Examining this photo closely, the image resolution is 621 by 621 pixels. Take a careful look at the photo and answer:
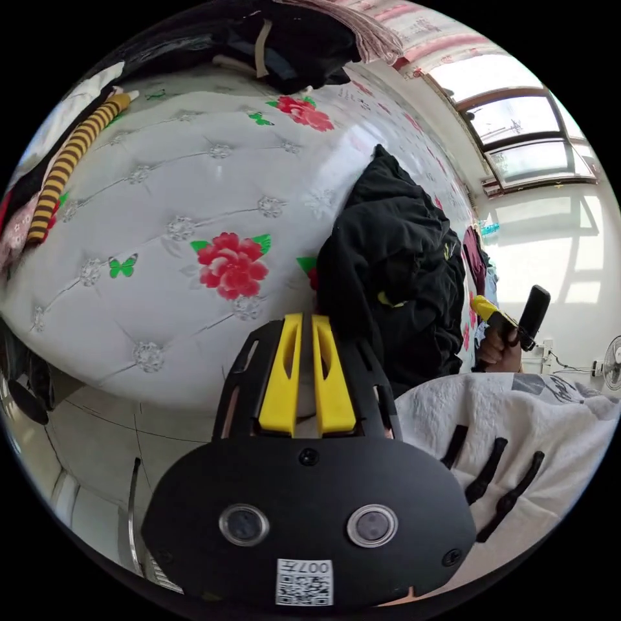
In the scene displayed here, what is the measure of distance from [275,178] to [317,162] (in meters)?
0.098

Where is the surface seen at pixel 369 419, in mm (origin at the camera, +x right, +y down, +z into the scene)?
(22, 40, 61)

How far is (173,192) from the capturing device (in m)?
0.139

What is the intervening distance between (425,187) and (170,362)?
0.812 m

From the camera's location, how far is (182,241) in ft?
0.489

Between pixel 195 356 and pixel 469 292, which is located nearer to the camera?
pixel 195 356

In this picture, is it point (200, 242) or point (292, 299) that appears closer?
point (200, 242)

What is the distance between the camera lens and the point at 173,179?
0.136m

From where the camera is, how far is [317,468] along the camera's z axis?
4.3 cm

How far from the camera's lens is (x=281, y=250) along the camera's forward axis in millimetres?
205

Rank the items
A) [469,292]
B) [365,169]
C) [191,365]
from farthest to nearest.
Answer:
[469,292]
[365,169]
[191,365]

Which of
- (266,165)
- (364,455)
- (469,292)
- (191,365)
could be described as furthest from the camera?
(469,292)

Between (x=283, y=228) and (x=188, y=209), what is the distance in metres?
0.114

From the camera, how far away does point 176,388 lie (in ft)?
0.459

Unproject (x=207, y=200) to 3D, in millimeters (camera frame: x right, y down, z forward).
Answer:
(-119, -130, 160)

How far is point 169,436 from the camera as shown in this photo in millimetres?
132

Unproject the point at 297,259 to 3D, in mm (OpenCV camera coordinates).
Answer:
(-18, -68, 215)

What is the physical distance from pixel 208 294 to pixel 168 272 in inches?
1.90

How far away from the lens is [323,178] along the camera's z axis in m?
0.241

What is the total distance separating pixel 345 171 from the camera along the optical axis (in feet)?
0.874

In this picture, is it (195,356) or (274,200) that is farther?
(274,200)

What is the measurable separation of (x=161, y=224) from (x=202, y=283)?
0.083m

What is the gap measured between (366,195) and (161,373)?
0.360 m
